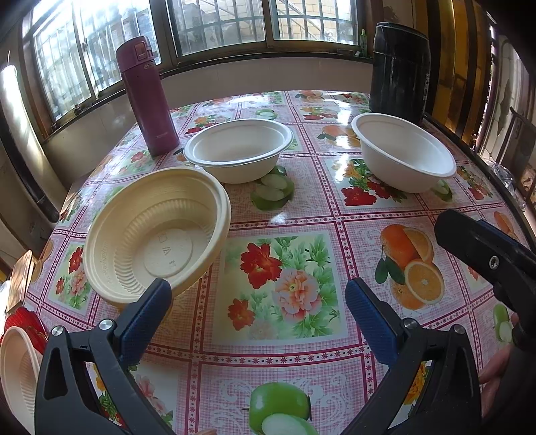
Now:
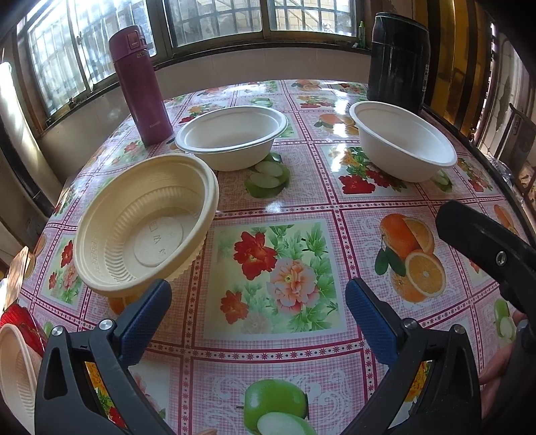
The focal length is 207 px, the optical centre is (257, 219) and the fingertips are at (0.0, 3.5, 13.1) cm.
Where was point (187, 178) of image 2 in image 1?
[195, 191]
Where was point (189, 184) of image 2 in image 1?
[197, 197]
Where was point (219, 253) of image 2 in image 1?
[226, 263]
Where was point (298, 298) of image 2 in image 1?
[302, 306]
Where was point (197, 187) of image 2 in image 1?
[206, 201]
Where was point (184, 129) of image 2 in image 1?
[192, 142]
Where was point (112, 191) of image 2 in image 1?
[121, 202]
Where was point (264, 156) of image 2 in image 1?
[269, 170]
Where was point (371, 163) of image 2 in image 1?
[373, 175]
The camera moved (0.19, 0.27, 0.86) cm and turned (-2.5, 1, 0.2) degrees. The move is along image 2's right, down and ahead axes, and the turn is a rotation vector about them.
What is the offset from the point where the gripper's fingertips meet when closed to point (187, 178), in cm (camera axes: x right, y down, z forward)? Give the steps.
Same point in image 1: (195, 191)
Lens distortion: small
Corrected for the turn = (195, 191) rotated by (2.5, -1, -0.2) degrees = (190, 182)
Shift in y = 182 - 178 = 4 px, too small to triangulate
Estimated depth ≈ 18.3 cm
Right of the camera ≈ -6.5 cm
Down from the camera ≈ -3.9 cm
From the fingertips = (right, down, depth) - fingertips = (-6.5, -3.9, 18.3) - (0.0, 3.5, 13.1) = (-6.5, -7.4, 5.2) cm
Between the fingers? no
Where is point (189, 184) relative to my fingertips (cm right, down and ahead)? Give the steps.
Same point in image 1: (197, 197)
Lens distortion: small
Corrected for the turn = (197, 197) rotated by (2.5, -1, -0.2) degrees = (193, 188)
Shift in x = 193 - 189 = 4 px, too small to triangulate
Estimated depth ≈ 18.5 cm
Right of the camera ≈ -6.4 cm
Down from the camera ≈ -3.3 cm
From the fingertips = (right, down, depth) - fingertips = (-6.4, -3.3, 18.5) - (0.0, 3.5, 13.1) = (-6.4, -6.8, 5.4) cm
Between the fingers? no
